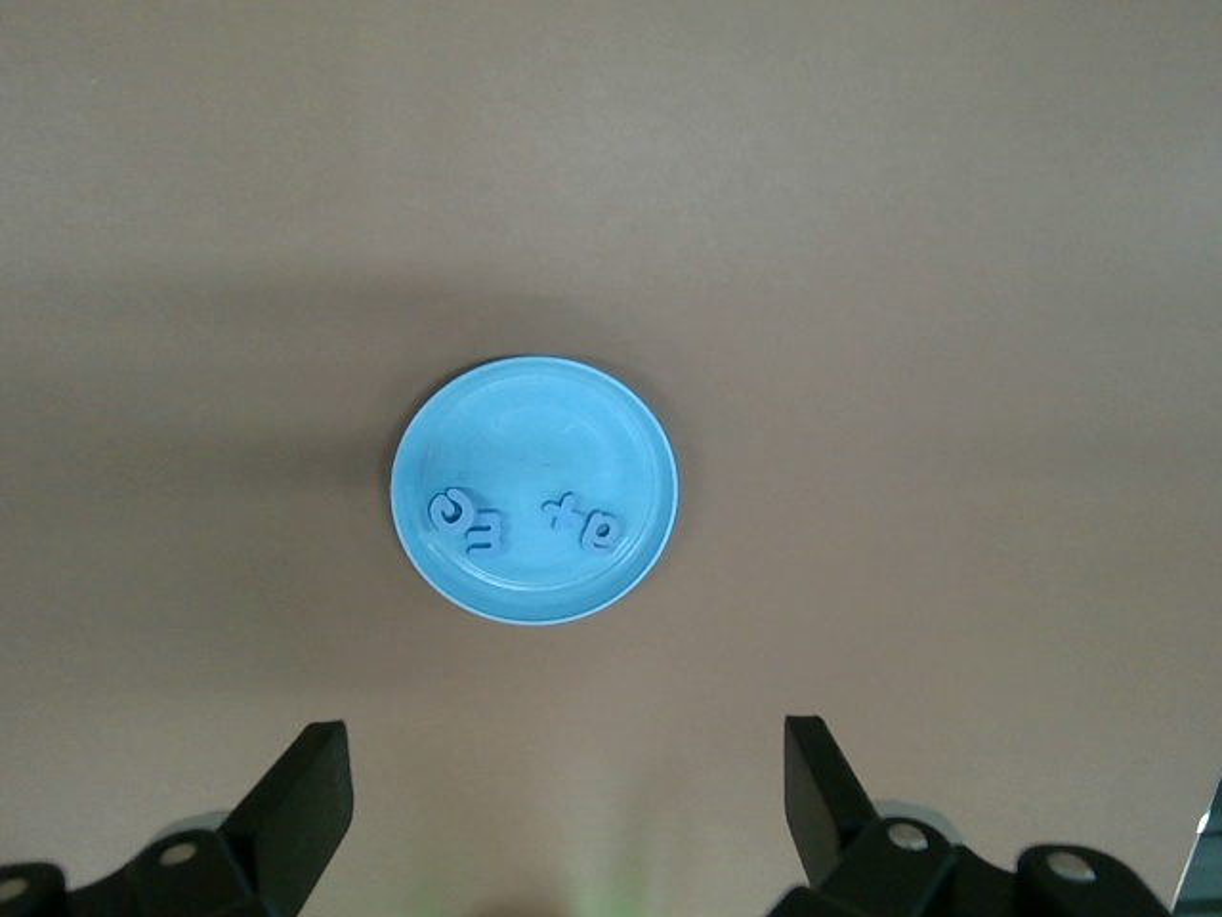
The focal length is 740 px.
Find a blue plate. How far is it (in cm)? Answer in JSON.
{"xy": [531, 478], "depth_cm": 52.8}
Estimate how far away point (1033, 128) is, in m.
0.49
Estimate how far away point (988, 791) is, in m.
0.67
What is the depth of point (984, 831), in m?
0.69
